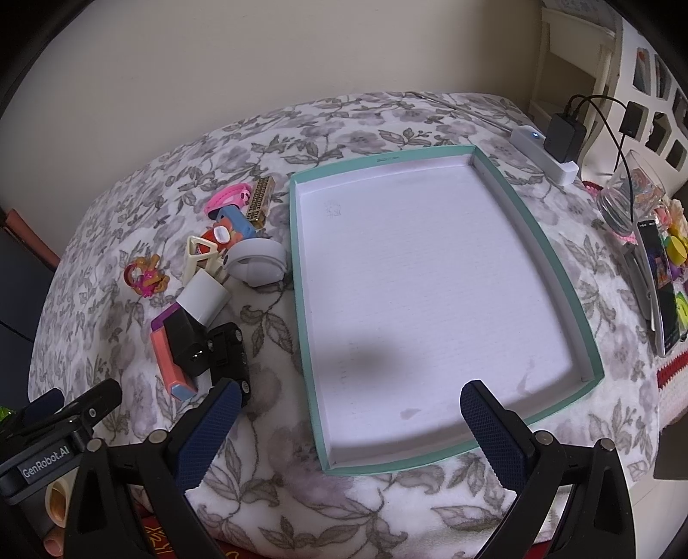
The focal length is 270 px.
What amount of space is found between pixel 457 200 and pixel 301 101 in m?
0.42

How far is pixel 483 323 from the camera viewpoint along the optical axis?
0.641ft

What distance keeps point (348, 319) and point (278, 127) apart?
1.281 ft

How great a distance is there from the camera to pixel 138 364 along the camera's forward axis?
232mm

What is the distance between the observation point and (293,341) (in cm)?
21.9

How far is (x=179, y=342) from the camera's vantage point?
0.19 metres

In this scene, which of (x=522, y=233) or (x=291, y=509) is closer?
(x=291, y=509)

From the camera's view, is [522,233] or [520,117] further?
[520,117]

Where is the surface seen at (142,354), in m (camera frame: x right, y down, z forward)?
(-0.241, 0.060, 0.237)

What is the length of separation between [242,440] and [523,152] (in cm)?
49.6

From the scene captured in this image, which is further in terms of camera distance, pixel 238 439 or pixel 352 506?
pixel 238 439

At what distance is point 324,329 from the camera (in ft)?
0.71

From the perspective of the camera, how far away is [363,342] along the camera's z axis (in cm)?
20.6

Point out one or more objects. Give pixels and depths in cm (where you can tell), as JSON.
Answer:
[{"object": "teal-rimmed tray", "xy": [297, 275], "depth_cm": 21.2}, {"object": "glass jar", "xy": [624, 202]}, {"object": "white power strip", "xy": [544, 153], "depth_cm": 24.7}, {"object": "phone", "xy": [660, 284]}]

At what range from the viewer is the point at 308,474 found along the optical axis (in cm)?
16.7

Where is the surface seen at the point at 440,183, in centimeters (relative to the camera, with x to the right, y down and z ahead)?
(10.4, -13.6, 26.8)

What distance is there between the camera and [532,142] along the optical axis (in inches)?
10.12

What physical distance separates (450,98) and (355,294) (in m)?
0.46
